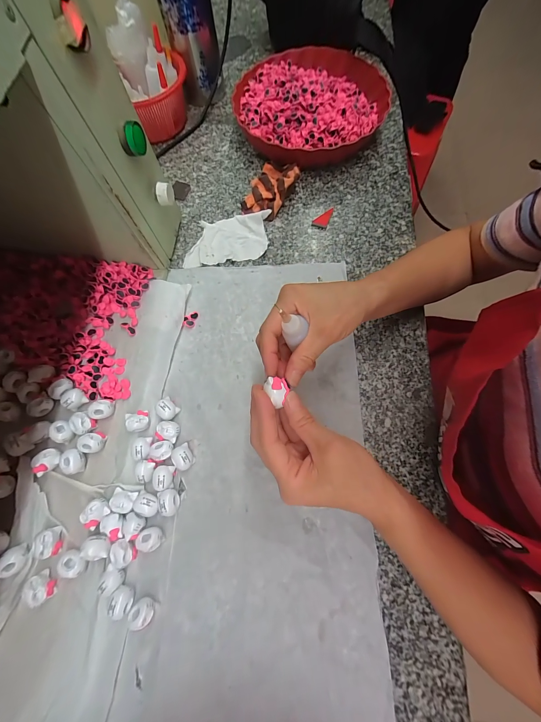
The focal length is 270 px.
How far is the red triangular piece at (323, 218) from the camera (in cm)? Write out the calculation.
Opposite edges: (311, 225), (333, 210)
Physical span ~ 4.1 cm
Span in the image = sqrt((333 - 311)**2 + (225 - 210)**2) = 27 px
Depth = focal length * physical span / span in the image = 270 * 4.1 / 27 = 41.0 cm
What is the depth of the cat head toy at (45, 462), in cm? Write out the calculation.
Opposite edges: (31, 468), (60, 453)
Physical span ~ 3.5 cm
Span in the image = sqrt((60 - 31)**2 + (468 - 453)**2) = 33 px
Depth = focal length * physical span / span in the image = 270 * 3.5 / 33 = 28.6 cm
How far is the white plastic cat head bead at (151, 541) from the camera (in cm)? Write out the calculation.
Opposite edges: (135, 540), (164, 539)
Physical span ~ 3.0 cm
Span in the image = sqrt((164 - 135)**2 + (540 - 539)**2) = 29 px
Depth = focal length * physical span / span in the image = 270 * 3.0 / 29 = 27.9 cm
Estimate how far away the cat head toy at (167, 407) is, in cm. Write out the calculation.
Opposite edges: (158, 401), (173, 418)
Physical span ~ 2.7 cm
Span in the image = sqrt((173 - 158)**2 + (418 - 401)**2) = 23 px
Depth = focal length * physical span / span in the image = 270 * 2.7 / 23 = 31.7 cm
